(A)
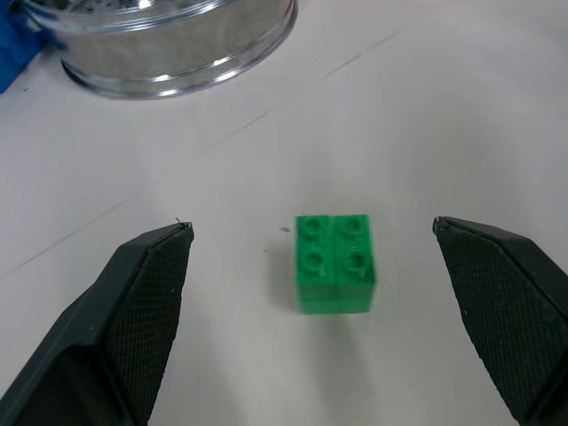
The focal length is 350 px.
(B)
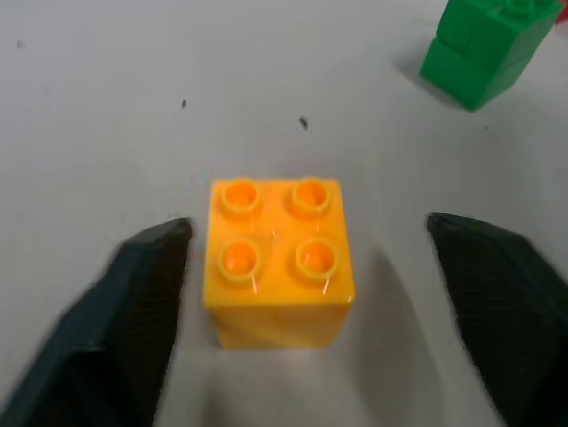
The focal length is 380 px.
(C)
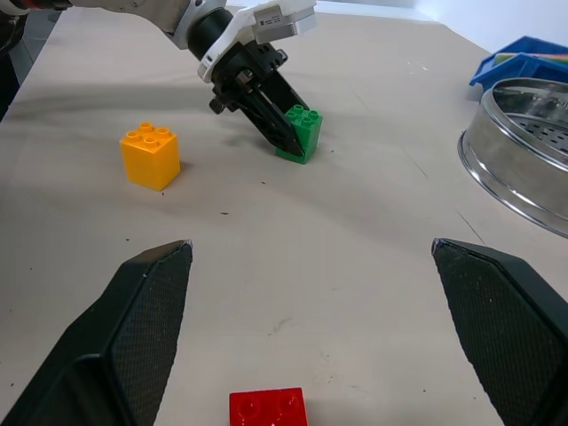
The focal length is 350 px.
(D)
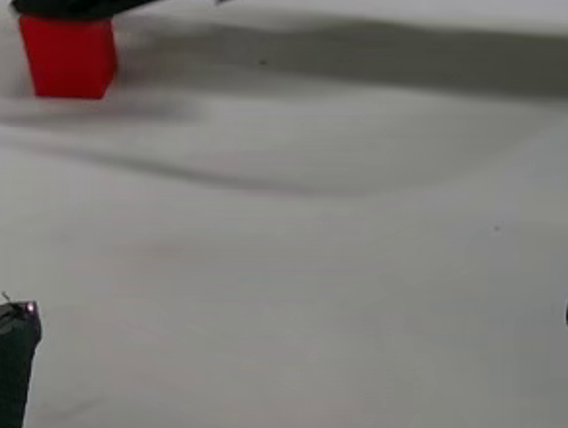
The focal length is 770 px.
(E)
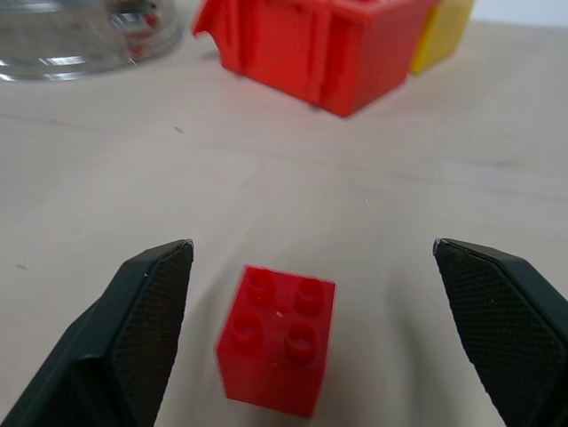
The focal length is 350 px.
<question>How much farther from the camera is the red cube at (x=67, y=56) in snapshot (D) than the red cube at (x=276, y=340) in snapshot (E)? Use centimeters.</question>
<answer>22.5 cm.</answer>
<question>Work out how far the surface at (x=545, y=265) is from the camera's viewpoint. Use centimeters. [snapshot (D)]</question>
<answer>25.6 cm.</answer>
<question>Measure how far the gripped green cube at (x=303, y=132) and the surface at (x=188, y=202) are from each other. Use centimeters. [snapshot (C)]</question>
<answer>11.8 cm.</answer>
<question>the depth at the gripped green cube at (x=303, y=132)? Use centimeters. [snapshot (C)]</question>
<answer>31.0 cm.</answer>
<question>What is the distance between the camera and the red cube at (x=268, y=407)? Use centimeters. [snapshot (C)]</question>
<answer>14.1 cm.</answer>
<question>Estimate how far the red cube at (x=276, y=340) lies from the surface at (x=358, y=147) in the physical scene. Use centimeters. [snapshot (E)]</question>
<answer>15.6 cm.</answer>
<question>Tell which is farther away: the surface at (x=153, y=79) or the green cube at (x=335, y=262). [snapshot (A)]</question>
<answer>The surface at (x=153, y=79).</answer>
